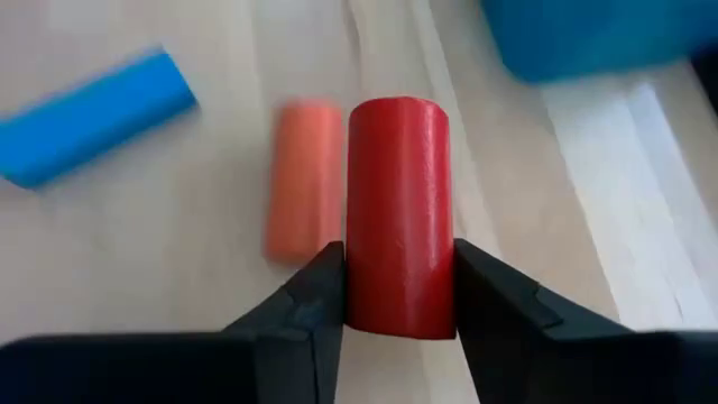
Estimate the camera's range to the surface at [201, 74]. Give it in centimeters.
Approximately 17.6 cm
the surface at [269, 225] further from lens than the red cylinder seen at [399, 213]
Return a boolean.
True
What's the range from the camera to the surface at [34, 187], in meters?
Approximately 0.147 m
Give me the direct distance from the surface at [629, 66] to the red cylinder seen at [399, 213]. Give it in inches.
Approximately 7.2 in
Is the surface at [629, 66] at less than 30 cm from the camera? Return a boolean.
True
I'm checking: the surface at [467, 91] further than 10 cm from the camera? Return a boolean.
True
